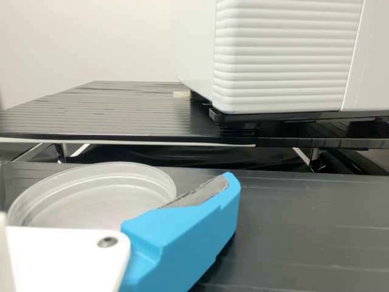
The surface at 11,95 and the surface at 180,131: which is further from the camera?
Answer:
surface at 11,95
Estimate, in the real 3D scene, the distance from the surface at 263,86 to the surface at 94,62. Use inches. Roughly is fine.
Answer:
31
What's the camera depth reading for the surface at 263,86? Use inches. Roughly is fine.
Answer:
10
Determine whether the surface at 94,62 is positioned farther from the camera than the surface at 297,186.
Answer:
Yes.
